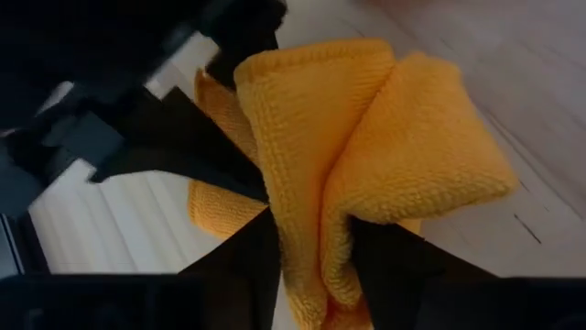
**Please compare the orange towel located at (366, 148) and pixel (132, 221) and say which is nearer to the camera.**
the orange towel located at (366, 148)

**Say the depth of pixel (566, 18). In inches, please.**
~4 inches

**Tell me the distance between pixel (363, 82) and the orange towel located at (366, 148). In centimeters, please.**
~2 centimeters

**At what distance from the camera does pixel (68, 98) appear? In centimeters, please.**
~10 centimeters

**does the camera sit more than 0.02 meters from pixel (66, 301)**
yes

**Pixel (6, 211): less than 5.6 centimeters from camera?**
no

